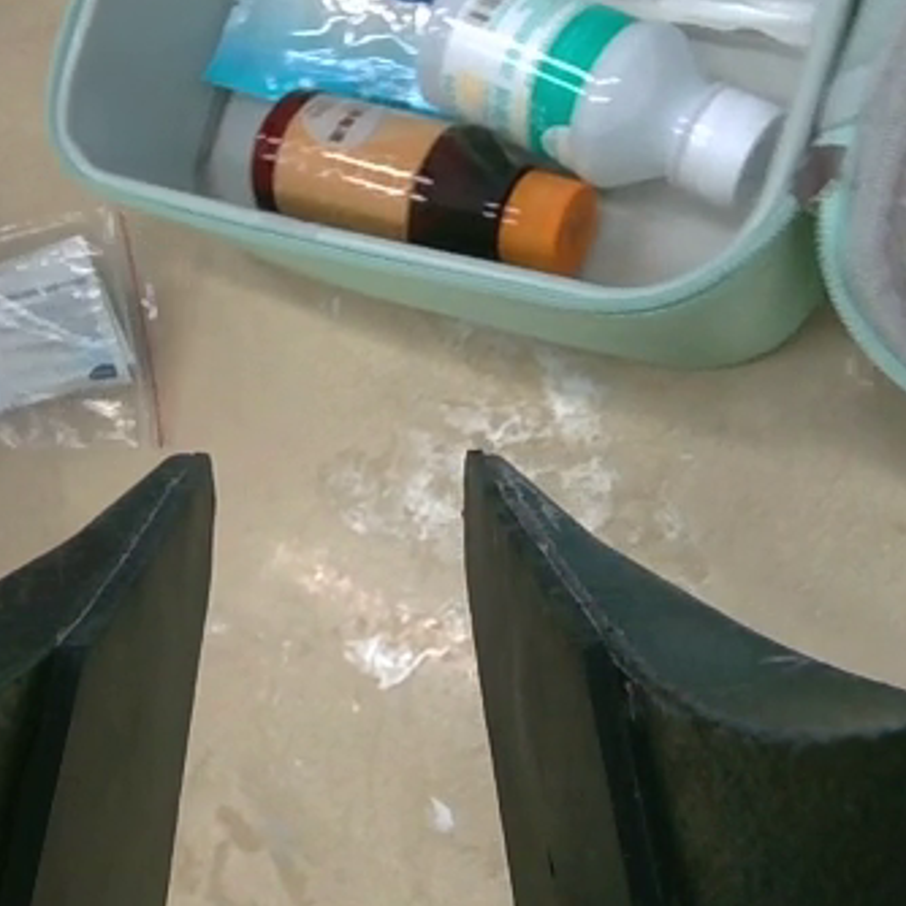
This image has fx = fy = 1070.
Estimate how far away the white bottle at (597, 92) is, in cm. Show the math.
Physical size ≈ 4.1 cm
Edges: (571, 168), (625, 15)
Size in the image = √((625 - 571)² + (168 - 15)²) = 162 px
Distance from the camera = focal length × physical size / size in the image = 1070 × 4.1 / 162 = 27.1 cm
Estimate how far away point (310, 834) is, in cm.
33.4
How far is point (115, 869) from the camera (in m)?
0.090
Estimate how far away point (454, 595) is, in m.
0.323
